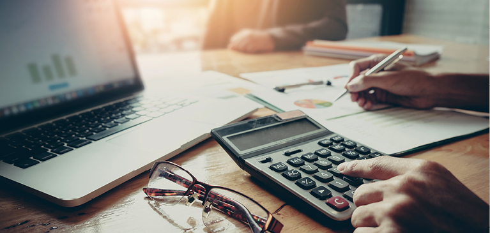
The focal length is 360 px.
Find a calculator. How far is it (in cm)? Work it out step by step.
Pixel: (298, 159)
Opposite edges: (212, 129), (375, 180)
Span in pixels = sqrt((375 - 212)^2 + (180 - 129)^2) = 171 px
Real span ≈ 15.1 cm
Distance from the camera = focal length * real span / span in pixels = 360 * 15.1 / 171 = 31.8 cm
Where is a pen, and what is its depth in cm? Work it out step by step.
Pixel: (381, 66)
Opposite edges: (332, 102), (406, 48)
Span in pixels = sqrt((406 - 332)^2 + (102 - 48)^2) = 92 px
Real span ≈ 11.9 cm
Distance from the camera = focal length * real span / span in pixels = 360 * 11.9 / 92 = 46.6 cm
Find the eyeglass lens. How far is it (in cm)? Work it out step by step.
Pixel: (168, 184)
Opposite edges: (148, 195), (188, 173)
Span in pixels = sqrt((188 - 148)^2 + (195 - 173)^2) = 46 px
Real span ≈ 3.7 cm
Distance from the camera = focal length * real span / span in pixels = 360 * 3.7 / 46 = 29.0 cm
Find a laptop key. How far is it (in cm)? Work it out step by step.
Pixel: (119, 128)
Opposite edges: (87, 138), (151, 117)
Span in pixels = sqrt((151 - 87)^2 + (138 - 117)^2) = 67 px
Real span ≈ 6.9 cm
Distance from the camera = focal length * real span / span in pixels = 360 * 6.9 / 67 = 37.1 cm
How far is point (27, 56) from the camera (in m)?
0.396
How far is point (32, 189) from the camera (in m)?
0.287
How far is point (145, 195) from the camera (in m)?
0.297
